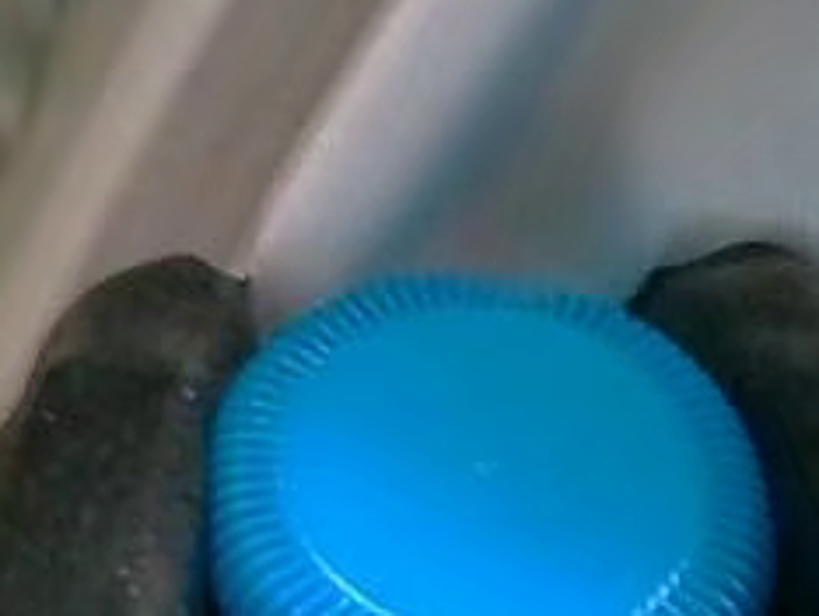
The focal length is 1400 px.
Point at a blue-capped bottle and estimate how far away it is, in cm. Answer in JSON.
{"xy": [491, 558], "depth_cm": 6.7}
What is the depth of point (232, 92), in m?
0.22
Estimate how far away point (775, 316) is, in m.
0.08
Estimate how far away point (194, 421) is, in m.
0.07
